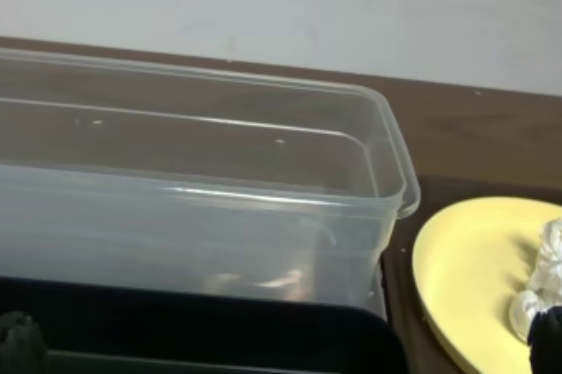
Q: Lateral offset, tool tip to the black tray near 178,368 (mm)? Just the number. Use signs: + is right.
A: -53
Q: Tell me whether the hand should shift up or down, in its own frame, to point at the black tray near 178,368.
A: down
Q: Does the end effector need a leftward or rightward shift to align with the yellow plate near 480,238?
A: right
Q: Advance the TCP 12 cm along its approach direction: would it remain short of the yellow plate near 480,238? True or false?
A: true
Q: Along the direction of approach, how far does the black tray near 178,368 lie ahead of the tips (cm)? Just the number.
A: 12.2
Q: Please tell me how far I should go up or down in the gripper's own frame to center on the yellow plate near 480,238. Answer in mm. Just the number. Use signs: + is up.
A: -147
